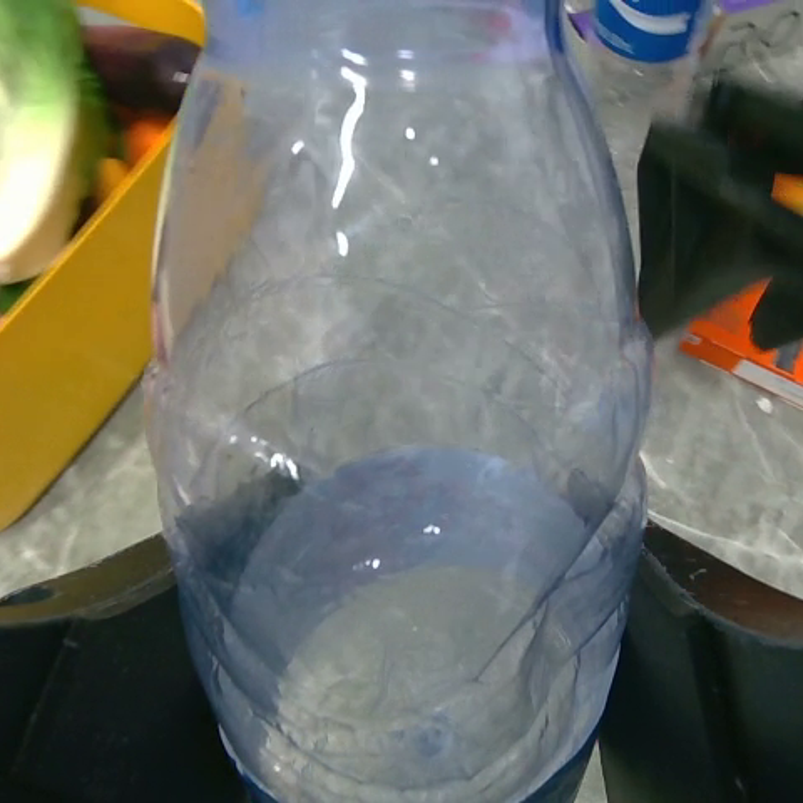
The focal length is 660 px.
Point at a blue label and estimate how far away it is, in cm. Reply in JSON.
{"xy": [653, 32], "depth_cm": 33.8}
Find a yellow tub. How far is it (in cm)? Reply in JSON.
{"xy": [14, 417], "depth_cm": 29.6}
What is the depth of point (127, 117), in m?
0.366
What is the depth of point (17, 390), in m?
0.289
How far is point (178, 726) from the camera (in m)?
0.082
